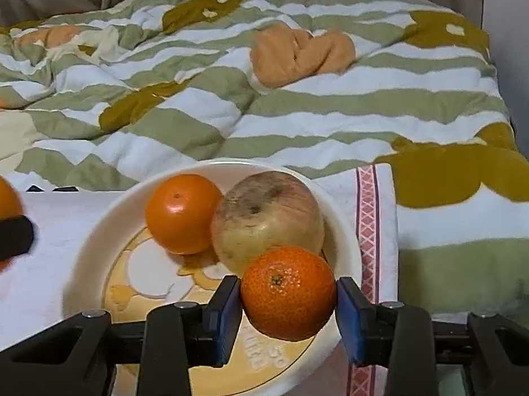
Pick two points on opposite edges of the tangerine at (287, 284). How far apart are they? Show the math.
Real span ≈ 3.2 cm
Edge pixels: (283, 247), (294, 341)
Span in the image = sqrt((294 - 283)^2 + (341 - 247)^2) = 95 px
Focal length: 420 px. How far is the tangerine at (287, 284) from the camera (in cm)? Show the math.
Depth = focal length * real span / span in the image = 420 * 3.2 / 95 = 14.1 cm
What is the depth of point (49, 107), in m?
0.814
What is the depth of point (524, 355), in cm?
7.5
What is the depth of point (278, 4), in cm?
107.9
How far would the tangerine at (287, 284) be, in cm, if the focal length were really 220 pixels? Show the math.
Depth = focal length * real span / span in the image = 220 * 3.2 / 95 = 7.4 cm
